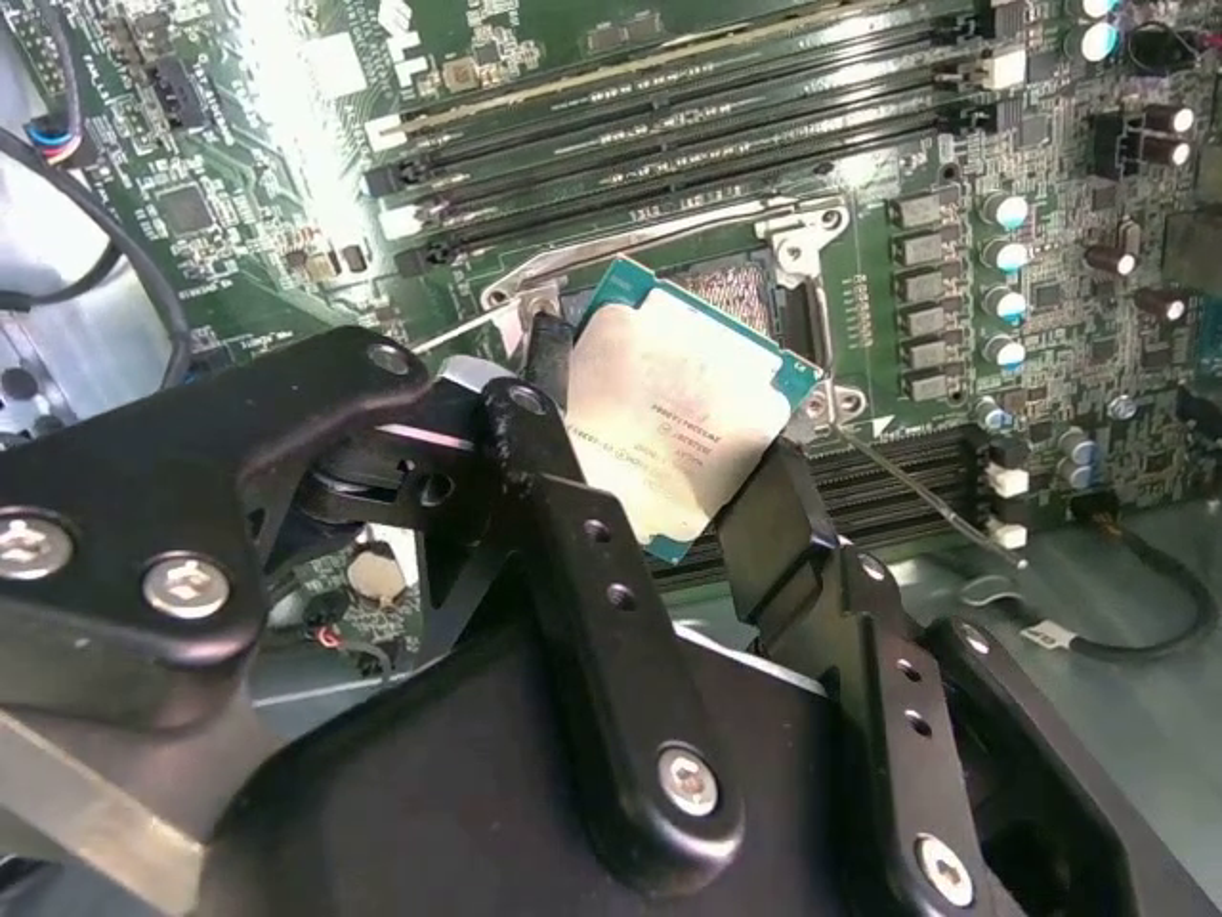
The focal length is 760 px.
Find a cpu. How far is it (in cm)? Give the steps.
Position in the image: (688, 392)
Edges: (567, 361), (753, 471)
Apparent size = sqrt((753 - 567)^2 + (471 - 361)^2) = 216 px
Actual size: about 4.2 cm
Distance from the camera = focal length * actual size / apparent size = 760 * 4.2 / 216 = 14.8 cm
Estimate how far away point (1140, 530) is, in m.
0.245
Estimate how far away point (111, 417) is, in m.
0.073
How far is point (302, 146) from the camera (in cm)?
19.6
